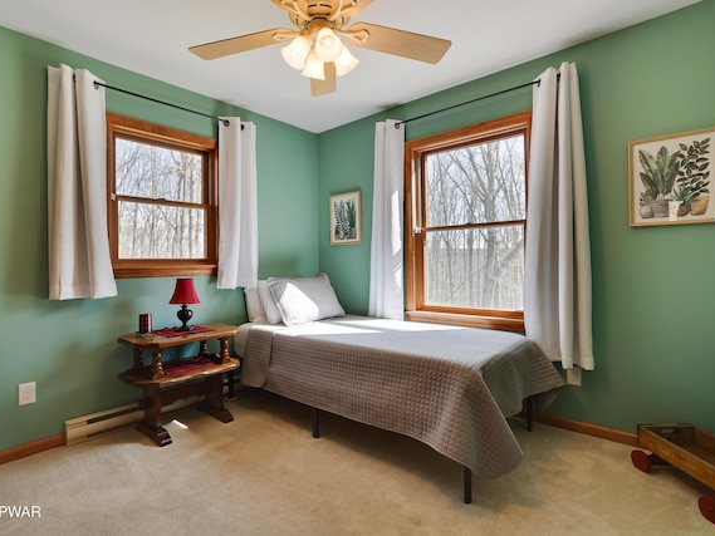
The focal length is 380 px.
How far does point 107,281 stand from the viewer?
2.32 meters

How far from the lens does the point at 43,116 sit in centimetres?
223

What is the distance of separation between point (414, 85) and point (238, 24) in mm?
1373

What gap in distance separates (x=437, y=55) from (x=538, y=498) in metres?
2.08

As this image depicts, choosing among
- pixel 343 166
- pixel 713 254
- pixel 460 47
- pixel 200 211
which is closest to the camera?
pixel 713 254

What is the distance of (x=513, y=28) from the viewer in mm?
2215

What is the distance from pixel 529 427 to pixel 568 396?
33 centimetres

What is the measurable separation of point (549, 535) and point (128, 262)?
2858 mm

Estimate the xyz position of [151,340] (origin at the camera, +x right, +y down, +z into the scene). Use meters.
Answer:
(-1.27, 0.45, 2.30)

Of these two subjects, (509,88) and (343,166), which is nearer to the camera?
(509,88)

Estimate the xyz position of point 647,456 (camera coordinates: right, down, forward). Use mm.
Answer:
(1486, 967, 1956)

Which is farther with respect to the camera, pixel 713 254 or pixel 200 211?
pixel 200 211

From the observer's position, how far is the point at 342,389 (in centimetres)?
224

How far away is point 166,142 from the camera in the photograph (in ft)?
9.34

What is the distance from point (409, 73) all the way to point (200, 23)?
139 cm

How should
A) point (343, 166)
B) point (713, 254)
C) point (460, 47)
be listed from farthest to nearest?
point (343, 166)
point (460, 47)
point (713, 254)

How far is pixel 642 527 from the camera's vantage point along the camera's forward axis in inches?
61.4

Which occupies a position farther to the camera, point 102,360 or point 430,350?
point 102,360

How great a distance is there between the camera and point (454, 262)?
3033 mm

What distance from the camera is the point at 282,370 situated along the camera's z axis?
8.50ft

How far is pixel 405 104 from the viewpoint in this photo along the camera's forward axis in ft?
10.6

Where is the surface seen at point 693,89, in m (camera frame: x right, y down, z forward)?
(1.80, -0.96, 2.06)

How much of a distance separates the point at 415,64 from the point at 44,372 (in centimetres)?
307
